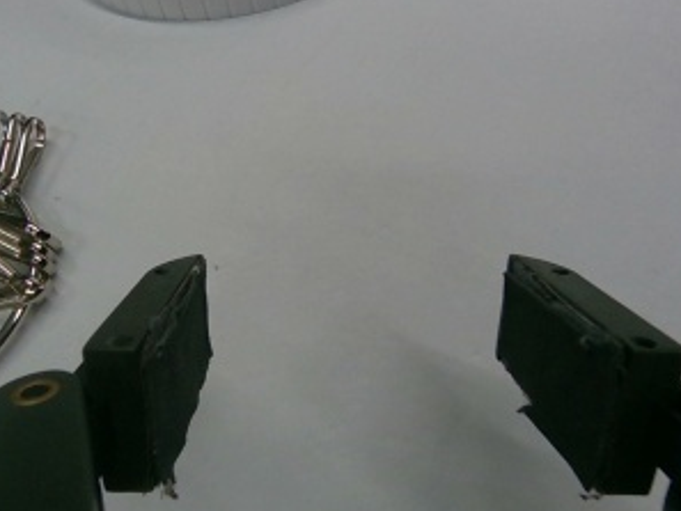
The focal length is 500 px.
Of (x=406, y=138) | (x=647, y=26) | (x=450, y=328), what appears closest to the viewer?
(x=450, y=328)

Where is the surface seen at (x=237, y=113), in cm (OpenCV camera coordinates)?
(-3.8, -5.3, 18.4)

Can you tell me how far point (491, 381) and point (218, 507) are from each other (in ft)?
0.239

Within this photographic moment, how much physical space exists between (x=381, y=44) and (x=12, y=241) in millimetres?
152

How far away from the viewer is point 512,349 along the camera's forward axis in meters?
0.094

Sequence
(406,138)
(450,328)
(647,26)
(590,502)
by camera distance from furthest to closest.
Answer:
(647,26) > (406,138) > (450,328) > (590,502)

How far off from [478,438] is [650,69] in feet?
0.496

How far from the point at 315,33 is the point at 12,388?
184mm

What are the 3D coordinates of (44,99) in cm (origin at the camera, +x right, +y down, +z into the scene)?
(-11.9, -6.3, 19.4)

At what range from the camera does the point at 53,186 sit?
6.64 inches

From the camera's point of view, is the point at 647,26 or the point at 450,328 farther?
the point at 647,26

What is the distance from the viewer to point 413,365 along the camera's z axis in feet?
0.428

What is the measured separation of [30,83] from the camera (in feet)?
0.657

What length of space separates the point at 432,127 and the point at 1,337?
5.90 inches

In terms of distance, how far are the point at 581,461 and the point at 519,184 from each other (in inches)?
4.02

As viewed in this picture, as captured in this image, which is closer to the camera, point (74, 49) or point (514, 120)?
point (514, 120)

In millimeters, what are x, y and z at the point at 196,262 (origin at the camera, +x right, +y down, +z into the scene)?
(-27, 1, 91)

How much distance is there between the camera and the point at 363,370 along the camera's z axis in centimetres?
13.0

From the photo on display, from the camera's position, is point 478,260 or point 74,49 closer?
point 478,260

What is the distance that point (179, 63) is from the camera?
202 mm

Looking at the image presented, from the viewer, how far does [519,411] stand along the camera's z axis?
0.402 feet

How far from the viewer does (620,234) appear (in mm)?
149

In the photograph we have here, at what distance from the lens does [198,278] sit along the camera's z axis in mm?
89
